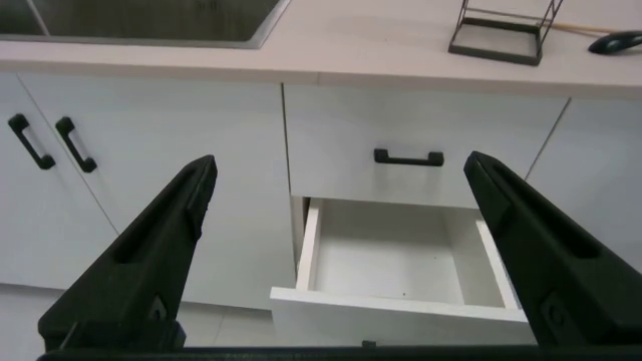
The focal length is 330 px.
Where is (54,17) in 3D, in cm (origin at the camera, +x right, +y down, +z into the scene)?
(-68.7, -44.2, 83.6)

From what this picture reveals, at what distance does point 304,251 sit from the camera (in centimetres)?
53.9

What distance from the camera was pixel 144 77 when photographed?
43.1 centimetres

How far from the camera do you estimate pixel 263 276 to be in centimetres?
75.0

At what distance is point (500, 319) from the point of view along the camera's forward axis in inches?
16.73

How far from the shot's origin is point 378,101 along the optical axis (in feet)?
1.455

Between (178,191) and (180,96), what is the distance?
41.0 centimetres

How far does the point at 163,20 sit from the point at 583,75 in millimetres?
880

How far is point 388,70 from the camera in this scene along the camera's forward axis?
410 millimetres

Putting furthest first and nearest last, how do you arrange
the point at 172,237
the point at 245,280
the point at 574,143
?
1. the point at 245,280
2. the point at 574,143
3. the point at 172,237

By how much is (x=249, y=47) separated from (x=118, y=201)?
1.309ft

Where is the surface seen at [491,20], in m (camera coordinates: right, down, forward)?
(0.286, -0.282, 0.543)

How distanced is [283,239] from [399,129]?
323 mm

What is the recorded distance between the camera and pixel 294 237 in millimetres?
651

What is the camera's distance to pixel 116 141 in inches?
20.84

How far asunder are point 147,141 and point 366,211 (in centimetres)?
47.9

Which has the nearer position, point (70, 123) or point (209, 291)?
point (70, 123)

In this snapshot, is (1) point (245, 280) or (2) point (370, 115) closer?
(2) point (370, 115)

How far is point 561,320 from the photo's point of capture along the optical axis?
0.263 ft

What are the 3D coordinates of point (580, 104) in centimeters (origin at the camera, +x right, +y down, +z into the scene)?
(33.9, -10.9, 42.3)

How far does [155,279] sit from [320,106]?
40.2cm

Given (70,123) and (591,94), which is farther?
(70,123)

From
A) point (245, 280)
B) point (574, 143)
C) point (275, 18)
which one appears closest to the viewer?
point (574, 143)
